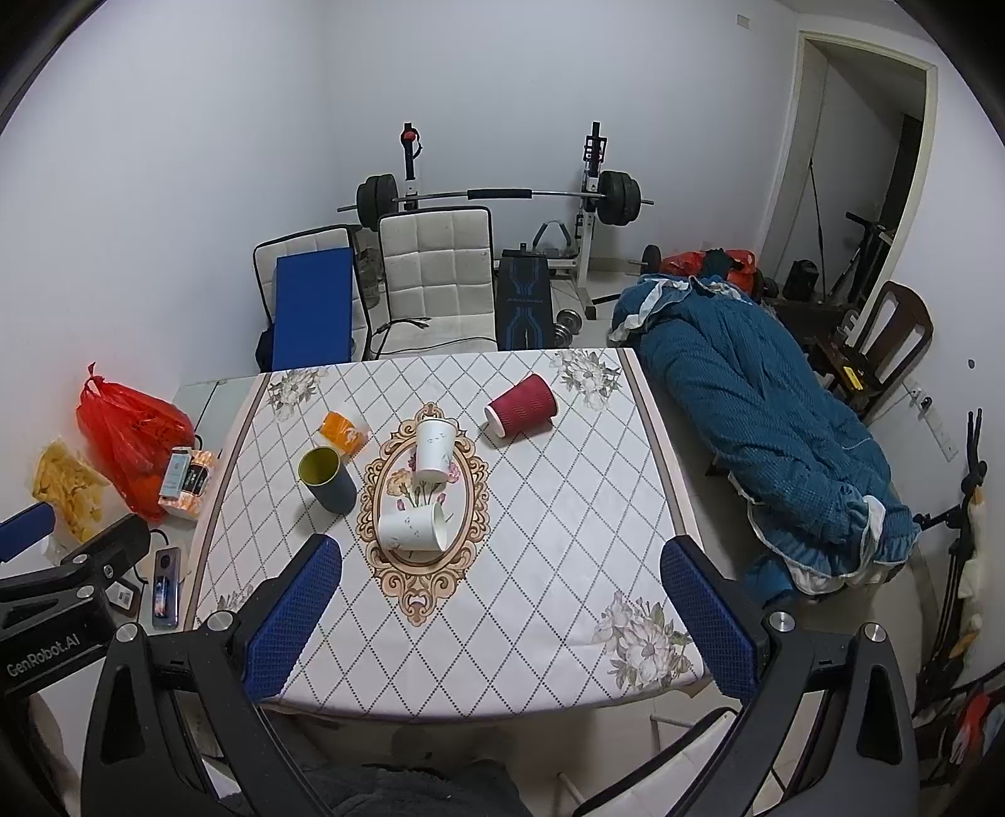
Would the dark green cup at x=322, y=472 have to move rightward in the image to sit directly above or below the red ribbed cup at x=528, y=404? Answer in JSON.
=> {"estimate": "yes"}
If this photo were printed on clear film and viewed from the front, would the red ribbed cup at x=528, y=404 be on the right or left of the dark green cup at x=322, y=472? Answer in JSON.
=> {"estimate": "right"}
